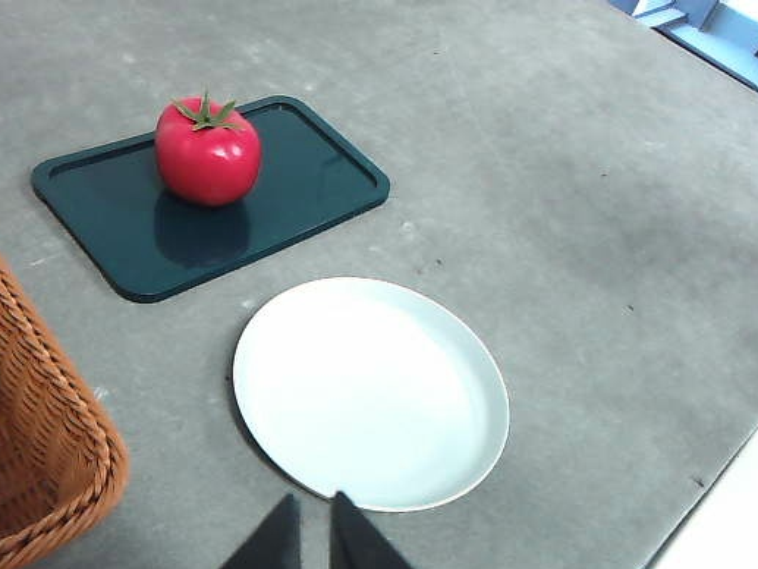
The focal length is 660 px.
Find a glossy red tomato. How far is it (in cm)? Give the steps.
Position in the image: (207, 148)
Edges: (208, 97), (208, 206)
Size in the image = 206 − 97 = 109 px
True size ≈ 8.2 cm
Distance from the camera = focal length × true size / size in the image = 660 × 8.2 / 109 = 49.7 cm
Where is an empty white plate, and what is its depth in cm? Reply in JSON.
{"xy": [370, 390], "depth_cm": 45.7}
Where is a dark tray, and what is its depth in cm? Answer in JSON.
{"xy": [305, 178], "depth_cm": 59.0}
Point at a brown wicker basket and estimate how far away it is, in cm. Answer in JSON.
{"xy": [56, 442], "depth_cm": 35.5}
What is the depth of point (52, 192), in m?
0.513
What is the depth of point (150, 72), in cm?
65.3
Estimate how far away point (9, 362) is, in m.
0.375
